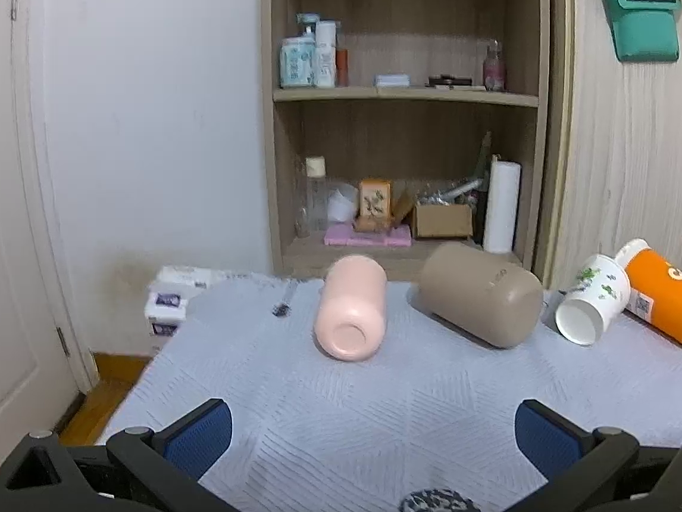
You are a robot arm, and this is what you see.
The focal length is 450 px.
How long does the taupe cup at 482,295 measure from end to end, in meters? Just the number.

0.122

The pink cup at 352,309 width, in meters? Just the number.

0.057

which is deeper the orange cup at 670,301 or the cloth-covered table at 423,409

orange cup

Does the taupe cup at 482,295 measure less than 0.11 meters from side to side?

yep

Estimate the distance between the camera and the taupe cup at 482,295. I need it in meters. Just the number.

0.380

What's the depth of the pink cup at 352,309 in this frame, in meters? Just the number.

0.362

